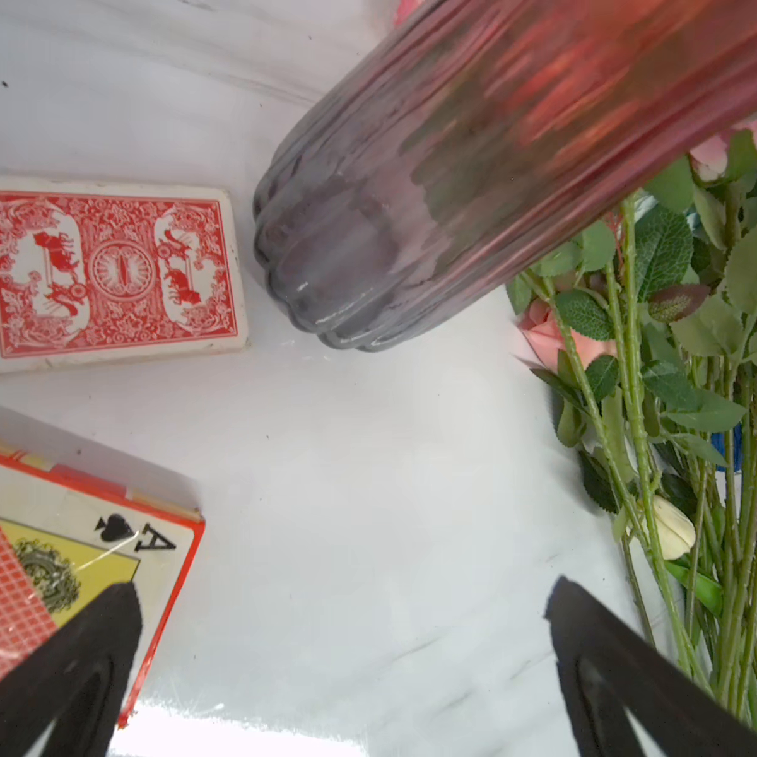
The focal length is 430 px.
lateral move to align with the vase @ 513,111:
Right 4.2 centimetres
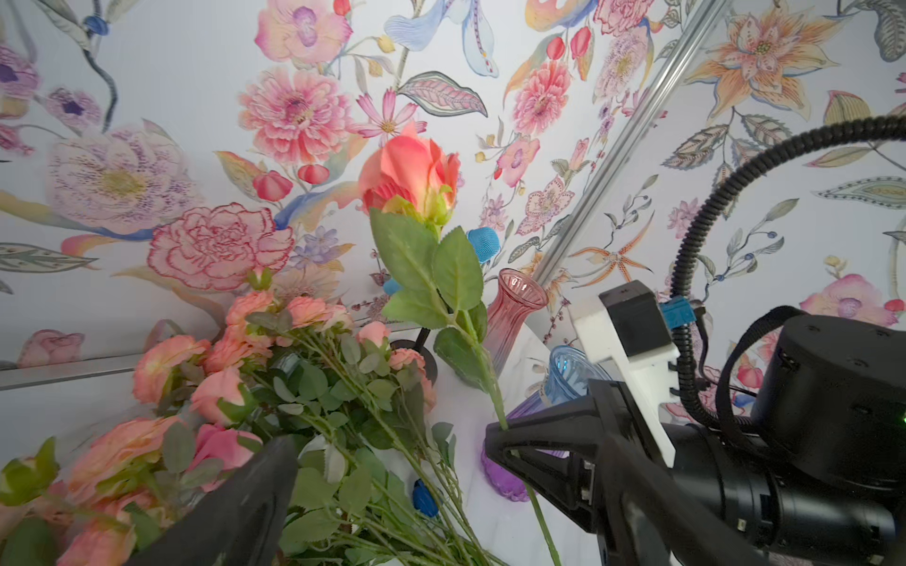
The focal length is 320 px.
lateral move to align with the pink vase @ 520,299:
Right 11.8 centimetres
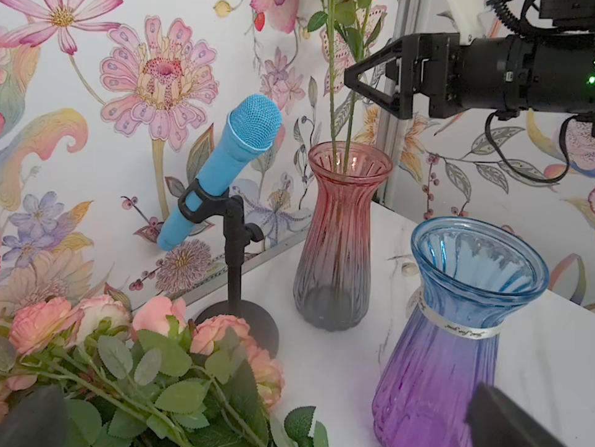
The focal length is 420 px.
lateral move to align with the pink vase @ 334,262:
Right 8.0 centimetres
